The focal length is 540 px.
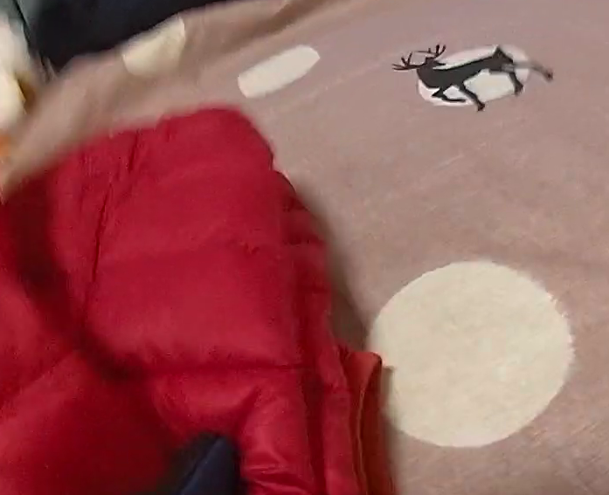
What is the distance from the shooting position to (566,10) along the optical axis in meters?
0.313

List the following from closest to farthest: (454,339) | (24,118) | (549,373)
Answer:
(549,373) → (454,339) → (24,118)

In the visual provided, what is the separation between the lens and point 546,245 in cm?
18.7

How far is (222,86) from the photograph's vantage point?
0.441 m

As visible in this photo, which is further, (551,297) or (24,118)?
(24,118)

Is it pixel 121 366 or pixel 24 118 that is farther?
pixel 24 118

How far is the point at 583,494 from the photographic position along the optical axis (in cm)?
12.2

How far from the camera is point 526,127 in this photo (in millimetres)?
240

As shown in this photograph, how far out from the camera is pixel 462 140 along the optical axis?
252mm

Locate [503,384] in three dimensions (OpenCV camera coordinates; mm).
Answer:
(62, 44, 158)

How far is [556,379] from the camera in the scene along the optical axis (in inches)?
5.90

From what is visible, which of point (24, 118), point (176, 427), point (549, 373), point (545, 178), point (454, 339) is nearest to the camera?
point (176, 427)

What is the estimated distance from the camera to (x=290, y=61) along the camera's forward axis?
422mm

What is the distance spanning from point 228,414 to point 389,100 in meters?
0.235

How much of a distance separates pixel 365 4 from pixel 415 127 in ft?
0.780

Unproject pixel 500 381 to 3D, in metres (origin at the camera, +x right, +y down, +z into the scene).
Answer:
(0.062, 0.043, 0.159)

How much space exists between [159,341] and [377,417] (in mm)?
73

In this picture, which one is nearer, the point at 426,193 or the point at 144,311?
the point at 144,311

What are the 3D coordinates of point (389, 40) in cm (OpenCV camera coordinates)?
(5.6, -15.4, 37.5)

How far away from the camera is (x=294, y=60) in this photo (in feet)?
1.372

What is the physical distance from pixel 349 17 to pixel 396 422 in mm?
380

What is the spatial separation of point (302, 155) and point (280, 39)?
0.693ft

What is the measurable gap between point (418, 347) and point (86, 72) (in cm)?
48.4
